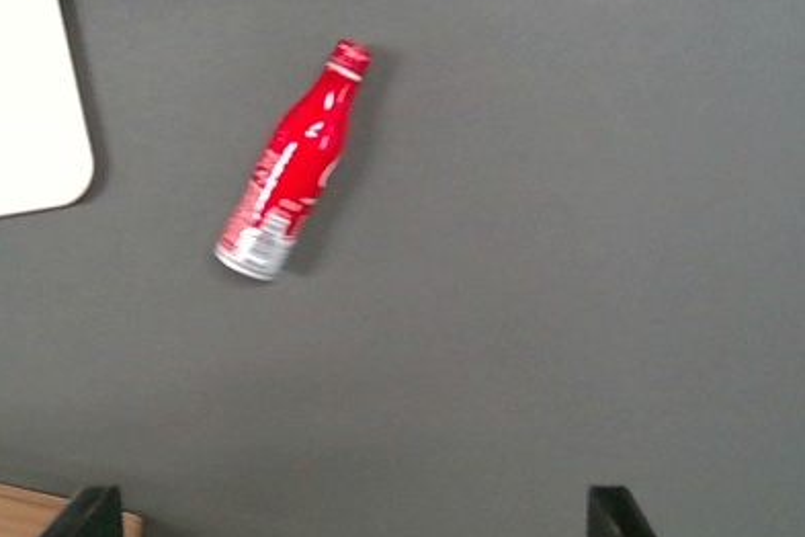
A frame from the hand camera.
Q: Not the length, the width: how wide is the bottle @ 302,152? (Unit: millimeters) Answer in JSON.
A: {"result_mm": 51}
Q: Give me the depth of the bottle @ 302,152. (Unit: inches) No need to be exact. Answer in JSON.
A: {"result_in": 22}
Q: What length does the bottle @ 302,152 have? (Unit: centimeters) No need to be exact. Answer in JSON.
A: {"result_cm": 19}
